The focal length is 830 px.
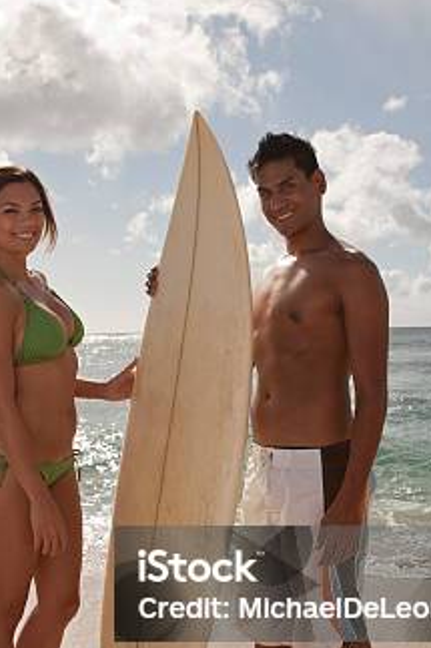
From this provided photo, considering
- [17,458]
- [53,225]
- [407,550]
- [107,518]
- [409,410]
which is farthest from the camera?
[409,410]

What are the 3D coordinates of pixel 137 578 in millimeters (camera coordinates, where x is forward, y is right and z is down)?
(2776, -266, 865)

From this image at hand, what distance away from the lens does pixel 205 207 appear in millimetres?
3113

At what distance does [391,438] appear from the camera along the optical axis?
45.2 ft

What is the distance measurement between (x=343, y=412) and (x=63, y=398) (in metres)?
0.95

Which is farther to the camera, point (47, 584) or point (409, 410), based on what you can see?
point (409, 410)

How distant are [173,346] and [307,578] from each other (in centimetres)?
93

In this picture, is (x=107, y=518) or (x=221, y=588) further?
(x=107, y=518)

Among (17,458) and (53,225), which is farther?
(53,225)

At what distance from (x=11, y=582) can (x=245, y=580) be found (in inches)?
31.1

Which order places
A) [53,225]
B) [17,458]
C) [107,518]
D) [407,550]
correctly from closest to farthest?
[17,458], [53,225], [407,550], [107,518]

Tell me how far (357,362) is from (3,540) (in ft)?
4.10

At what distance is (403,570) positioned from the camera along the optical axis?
5.91m

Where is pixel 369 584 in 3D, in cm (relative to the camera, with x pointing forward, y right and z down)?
(556, 105, 177)

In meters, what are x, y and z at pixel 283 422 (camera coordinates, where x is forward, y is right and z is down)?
(2.85, 0.23, 0.34)

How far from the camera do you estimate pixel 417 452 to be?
12402 millimetres

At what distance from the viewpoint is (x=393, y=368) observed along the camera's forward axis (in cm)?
2814

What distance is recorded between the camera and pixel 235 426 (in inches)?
109

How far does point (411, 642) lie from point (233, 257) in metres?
2.58

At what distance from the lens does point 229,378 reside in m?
2.83

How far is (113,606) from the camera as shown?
9.32 feet

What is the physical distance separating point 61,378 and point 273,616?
3.58 feet

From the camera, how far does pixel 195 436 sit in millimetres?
2834
